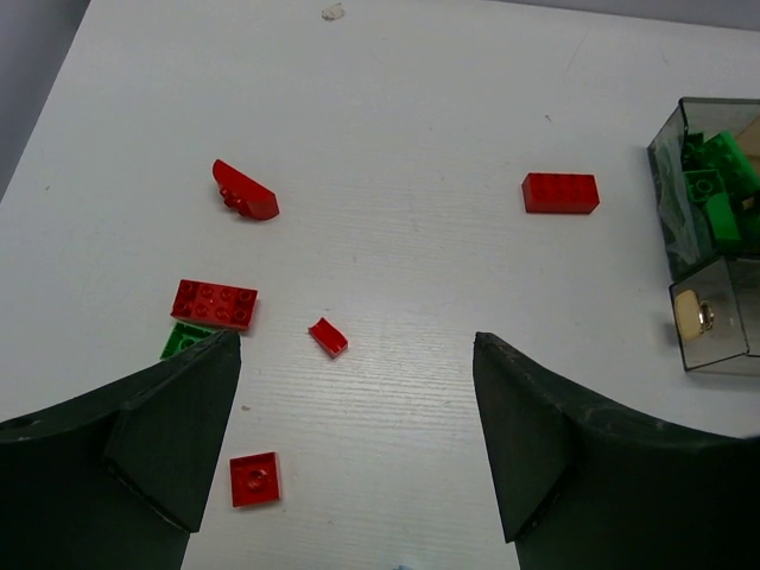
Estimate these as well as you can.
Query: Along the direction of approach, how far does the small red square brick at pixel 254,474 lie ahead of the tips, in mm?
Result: 23
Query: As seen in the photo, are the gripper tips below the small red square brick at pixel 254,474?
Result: nope
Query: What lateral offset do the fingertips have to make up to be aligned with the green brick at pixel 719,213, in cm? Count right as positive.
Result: 29.2
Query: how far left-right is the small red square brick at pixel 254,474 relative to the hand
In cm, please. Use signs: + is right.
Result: -7.6
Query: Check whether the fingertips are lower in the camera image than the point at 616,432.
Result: nope
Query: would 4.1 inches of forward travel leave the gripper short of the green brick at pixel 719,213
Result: yep
